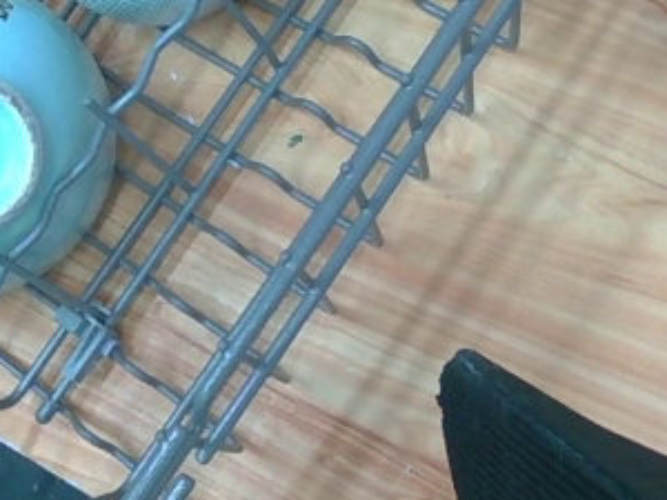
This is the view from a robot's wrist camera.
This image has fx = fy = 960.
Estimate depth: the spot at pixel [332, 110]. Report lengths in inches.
14.5 in

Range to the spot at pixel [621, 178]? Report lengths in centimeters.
34.6 cm

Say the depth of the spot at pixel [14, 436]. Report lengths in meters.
0.359 m

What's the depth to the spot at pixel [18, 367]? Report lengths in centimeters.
36.4 cm

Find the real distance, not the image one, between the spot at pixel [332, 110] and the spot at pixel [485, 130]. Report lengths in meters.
0.057 m

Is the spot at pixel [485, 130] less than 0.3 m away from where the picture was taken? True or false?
false

